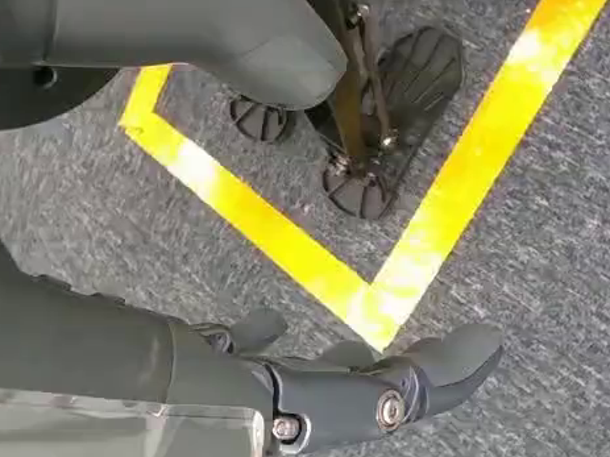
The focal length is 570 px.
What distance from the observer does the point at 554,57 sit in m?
0.592

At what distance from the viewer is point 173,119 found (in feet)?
2.985

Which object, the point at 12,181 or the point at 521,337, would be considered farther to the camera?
the point at 12,181

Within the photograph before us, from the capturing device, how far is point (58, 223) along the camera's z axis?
1.059 m

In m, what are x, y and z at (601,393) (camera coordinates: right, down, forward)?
(0.305, 0.170, 0.571)

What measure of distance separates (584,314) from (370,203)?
0.275 m

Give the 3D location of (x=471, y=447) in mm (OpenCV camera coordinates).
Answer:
(190, 249, 647)

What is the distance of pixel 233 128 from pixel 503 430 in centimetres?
53.8

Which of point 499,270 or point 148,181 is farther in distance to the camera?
point 148,181

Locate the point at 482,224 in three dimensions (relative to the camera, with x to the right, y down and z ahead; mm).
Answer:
(203, -5, 638)

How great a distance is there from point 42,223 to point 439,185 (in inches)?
30.18

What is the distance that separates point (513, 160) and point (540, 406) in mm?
269

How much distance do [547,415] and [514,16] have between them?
17.35 inches

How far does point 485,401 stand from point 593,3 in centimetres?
45.0

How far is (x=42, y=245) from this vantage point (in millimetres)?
1084

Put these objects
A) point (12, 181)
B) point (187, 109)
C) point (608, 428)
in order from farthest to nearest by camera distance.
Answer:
point (12, 181)
point (187, 109)
point (608, 428)

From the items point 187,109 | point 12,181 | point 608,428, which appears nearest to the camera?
point 608,428

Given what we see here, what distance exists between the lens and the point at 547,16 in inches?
23.43

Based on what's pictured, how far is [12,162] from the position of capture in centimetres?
114.7

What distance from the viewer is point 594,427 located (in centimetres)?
57.4

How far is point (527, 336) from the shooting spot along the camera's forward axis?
611 millimetres

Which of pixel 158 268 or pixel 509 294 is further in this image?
pixel 158 268

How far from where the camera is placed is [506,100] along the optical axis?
62.0 cm
